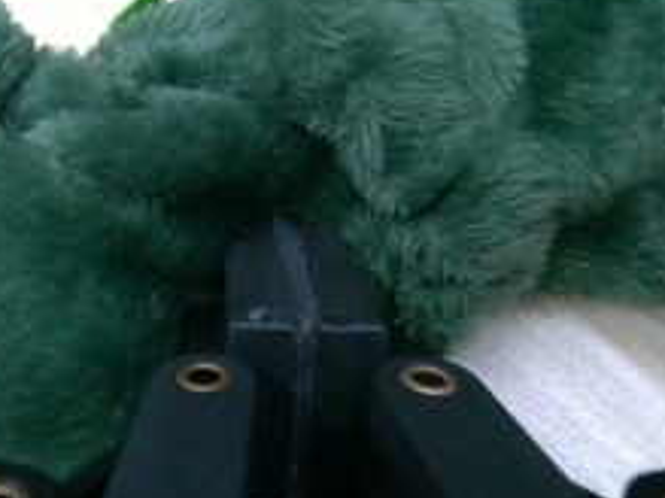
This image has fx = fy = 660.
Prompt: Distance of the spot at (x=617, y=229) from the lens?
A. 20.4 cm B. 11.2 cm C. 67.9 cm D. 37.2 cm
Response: B

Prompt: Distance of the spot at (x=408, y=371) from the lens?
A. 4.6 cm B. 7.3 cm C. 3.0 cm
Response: B

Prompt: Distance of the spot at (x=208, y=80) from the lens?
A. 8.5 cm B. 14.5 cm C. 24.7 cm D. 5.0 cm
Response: A

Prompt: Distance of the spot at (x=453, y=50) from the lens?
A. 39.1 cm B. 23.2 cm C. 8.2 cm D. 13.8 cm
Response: C

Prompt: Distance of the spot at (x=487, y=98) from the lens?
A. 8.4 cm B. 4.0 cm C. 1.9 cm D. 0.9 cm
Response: A

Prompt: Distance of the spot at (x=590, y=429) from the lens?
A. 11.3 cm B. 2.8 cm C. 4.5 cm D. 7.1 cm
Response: A

